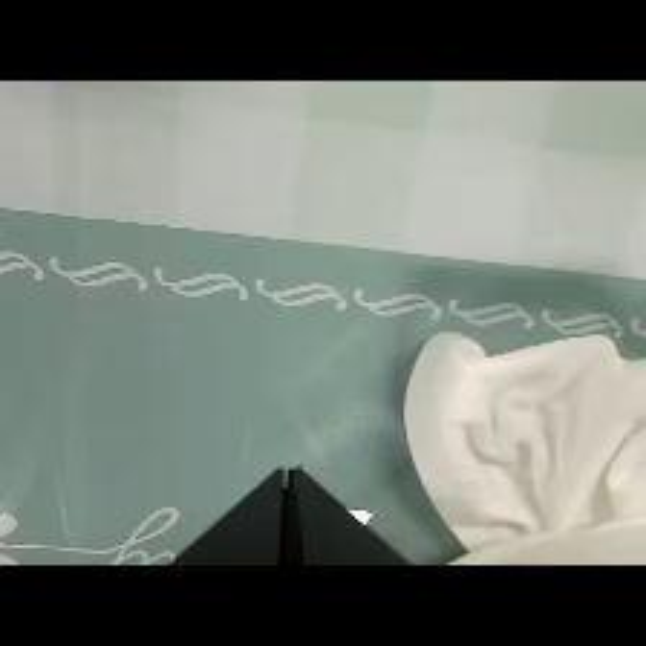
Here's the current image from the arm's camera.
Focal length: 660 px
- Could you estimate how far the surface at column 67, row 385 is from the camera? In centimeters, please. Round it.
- 26 cm
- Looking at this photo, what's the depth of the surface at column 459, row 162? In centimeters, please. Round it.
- 25 cm
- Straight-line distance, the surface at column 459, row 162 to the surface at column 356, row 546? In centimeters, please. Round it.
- 16 cm
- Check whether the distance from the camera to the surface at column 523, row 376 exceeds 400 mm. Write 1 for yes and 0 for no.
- 0
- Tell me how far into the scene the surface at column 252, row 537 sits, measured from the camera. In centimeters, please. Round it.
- 14 cm
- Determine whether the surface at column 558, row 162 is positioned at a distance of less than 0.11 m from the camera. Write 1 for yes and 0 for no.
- 0
